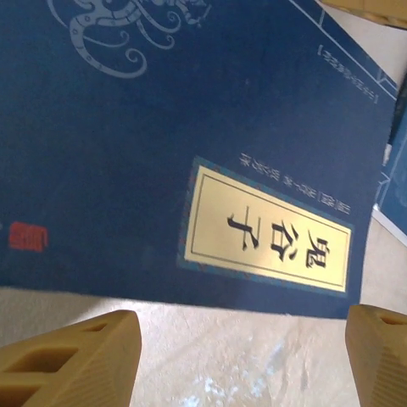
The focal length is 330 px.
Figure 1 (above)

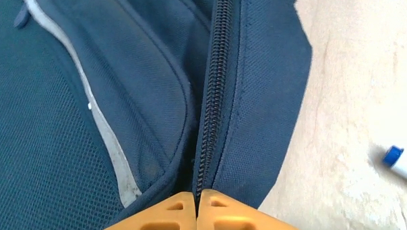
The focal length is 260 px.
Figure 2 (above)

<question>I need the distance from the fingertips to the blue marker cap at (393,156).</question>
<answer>Looks like 12.7cm.</answer>
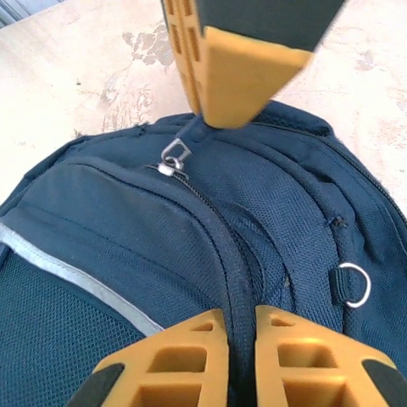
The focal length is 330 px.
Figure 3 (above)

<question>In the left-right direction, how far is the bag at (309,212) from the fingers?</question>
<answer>Something like 2.8cm right.</answer>
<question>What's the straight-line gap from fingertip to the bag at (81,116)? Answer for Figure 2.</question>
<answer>The bag at (81,116) is 9.4cm away.</answer>
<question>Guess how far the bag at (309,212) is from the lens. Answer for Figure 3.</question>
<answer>Somewhere near 13.6cm.</answer>
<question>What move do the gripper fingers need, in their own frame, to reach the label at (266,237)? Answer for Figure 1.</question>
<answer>1.0cm right, 0.5cm up and 3.7cm forward, gripper frame.</answer>
